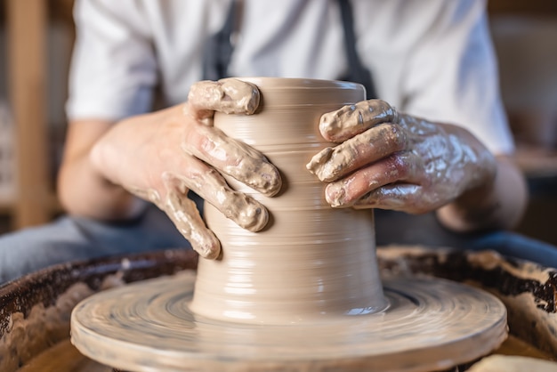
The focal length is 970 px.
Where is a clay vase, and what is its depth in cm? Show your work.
Position in the image: (297, 227)
Edge pixels: (286, 323), (297, 79)
Apparent size = √((297 − 286)² + (323 − 79)²) = 244 px
Actual size ≈ 20.5 cm
Depth = focal length × actual size / apparent size = 970 × 20.5 / 244 = 81.5 cm
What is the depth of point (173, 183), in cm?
88.7
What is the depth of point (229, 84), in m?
0.80
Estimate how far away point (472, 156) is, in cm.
99.8
